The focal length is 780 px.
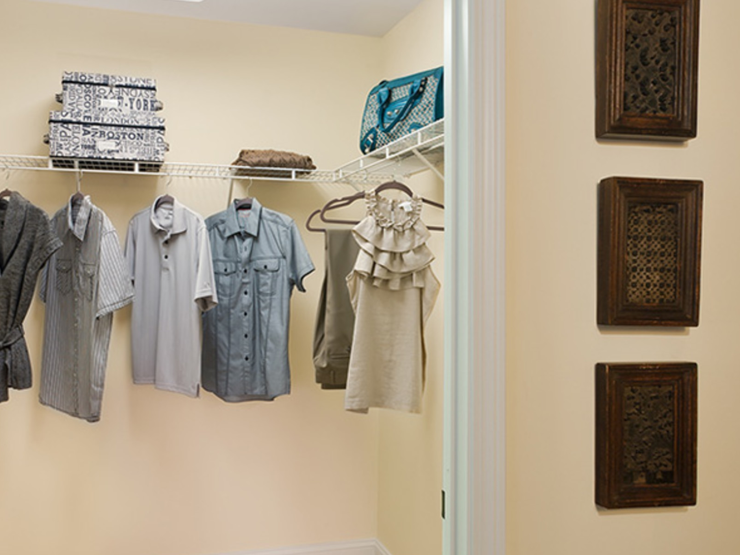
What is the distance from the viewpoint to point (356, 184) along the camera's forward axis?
3.72 metres

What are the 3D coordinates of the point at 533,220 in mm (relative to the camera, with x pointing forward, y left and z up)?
(1431, -302, 106)

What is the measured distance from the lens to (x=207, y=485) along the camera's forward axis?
364 cm

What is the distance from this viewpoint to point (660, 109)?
146cm

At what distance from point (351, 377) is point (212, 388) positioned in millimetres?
929

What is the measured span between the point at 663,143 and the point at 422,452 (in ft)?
6.91

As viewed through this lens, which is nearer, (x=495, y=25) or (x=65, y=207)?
(x=495, y=25)

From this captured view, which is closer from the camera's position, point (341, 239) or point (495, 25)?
point (495, 25)

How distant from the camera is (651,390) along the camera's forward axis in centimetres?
147

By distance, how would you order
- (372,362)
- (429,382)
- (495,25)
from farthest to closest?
1. (429,382)
2. (372,362)
3. (495,25)

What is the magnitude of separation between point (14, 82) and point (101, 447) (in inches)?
64.3

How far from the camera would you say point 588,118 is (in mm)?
1456

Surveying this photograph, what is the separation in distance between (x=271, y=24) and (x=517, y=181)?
259 cm

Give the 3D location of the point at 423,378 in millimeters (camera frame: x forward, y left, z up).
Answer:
(2683, -185, -348)

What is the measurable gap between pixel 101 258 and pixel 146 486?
110cm

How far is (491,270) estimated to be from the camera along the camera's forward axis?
1.39 metres

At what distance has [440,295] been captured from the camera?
10.7 ft

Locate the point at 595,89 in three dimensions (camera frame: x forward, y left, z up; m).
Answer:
(1.46, -0.43, 0.36)

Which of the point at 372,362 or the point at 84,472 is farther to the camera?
the point at 84,472

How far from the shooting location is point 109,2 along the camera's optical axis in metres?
3.41

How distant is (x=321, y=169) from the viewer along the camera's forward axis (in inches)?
150

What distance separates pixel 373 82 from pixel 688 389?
8.89 ft

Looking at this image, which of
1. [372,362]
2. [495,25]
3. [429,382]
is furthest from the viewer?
[429,382]
